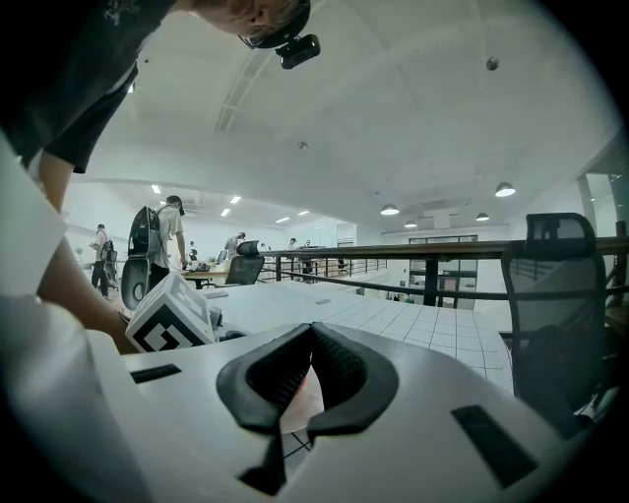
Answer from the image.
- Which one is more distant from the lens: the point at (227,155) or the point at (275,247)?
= point at (275,247)
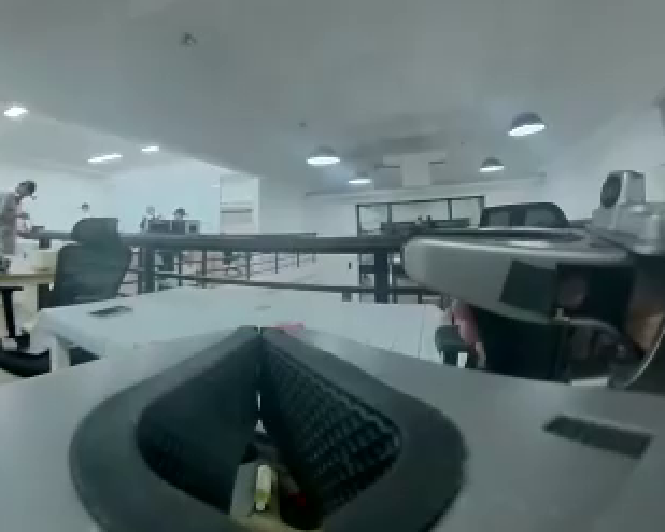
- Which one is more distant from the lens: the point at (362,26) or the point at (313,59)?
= point at (313,59)
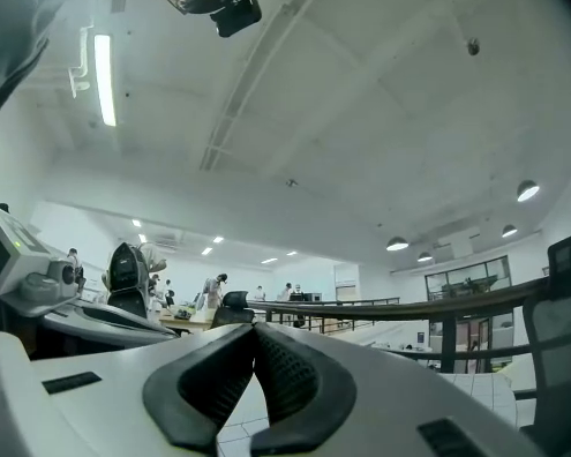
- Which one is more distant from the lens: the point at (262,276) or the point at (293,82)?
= point at (262,276)
